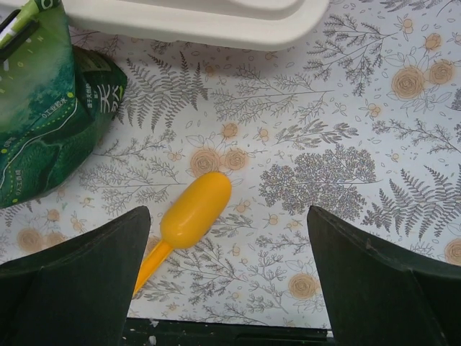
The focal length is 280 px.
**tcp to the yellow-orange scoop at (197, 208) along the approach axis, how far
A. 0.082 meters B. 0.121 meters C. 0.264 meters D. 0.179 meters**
B. 0.121 meters

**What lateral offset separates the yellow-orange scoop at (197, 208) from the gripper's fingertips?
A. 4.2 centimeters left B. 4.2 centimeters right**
A. 4.2 centimeters left

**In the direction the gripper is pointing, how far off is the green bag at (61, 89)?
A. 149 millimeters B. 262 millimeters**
A. 149 millimeters

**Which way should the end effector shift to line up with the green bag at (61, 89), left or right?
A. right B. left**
B. left

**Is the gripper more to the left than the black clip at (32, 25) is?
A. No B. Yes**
A. No

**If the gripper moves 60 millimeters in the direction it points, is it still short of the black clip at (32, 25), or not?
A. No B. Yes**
B. Yes

